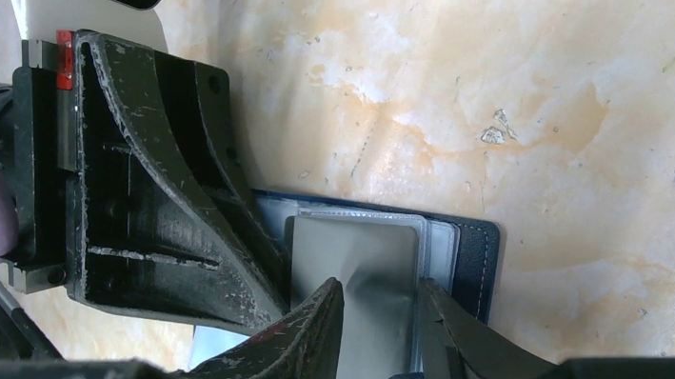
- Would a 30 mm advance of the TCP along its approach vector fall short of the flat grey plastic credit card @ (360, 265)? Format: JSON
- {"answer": false}
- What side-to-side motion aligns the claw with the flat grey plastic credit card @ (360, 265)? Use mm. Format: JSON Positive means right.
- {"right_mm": -8}
